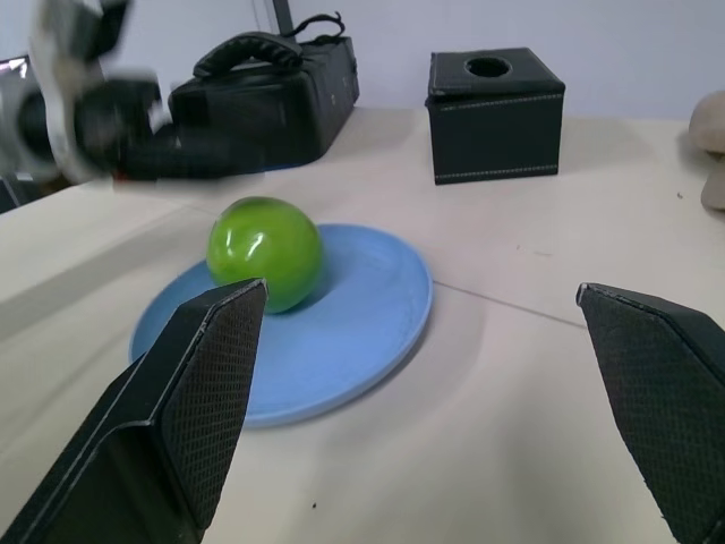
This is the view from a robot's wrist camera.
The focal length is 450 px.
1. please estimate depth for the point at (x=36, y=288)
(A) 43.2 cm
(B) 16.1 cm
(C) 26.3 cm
(A)
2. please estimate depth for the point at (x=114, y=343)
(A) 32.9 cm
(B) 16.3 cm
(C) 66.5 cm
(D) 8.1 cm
(A)
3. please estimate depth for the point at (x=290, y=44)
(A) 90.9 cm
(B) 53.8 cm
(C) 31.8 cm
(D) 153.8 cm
(B)
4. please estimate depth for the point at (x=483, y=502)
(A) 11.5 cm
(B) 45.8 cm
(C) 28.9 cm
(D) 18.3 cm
(D)
